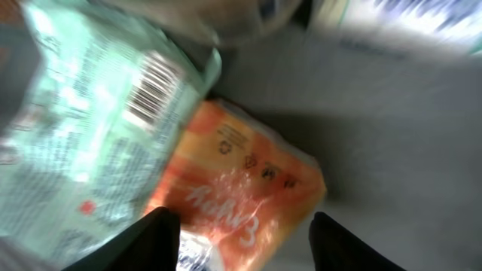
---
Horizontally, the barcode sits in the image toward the left.
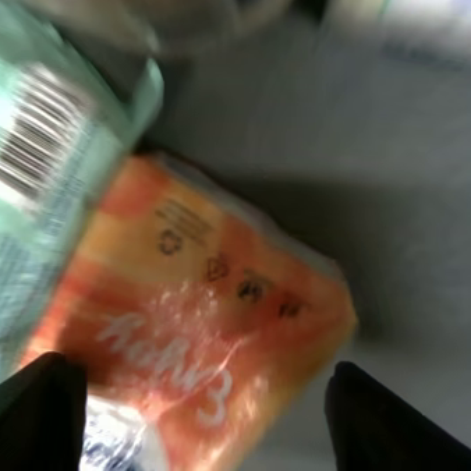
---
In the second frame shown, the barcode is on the left.
